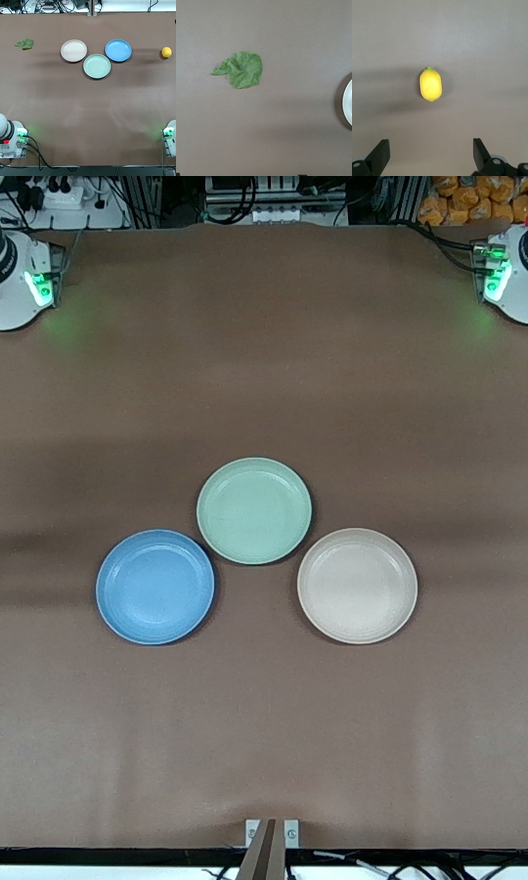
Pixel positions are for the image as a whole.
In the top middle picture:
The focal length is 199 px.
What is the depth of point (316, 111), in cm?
59.6
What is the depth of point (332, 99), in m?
0.593
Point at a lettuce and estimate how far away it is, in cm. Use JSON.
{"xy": [242, 70], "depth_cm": 56.1}
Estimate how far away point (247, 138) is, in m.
0.601
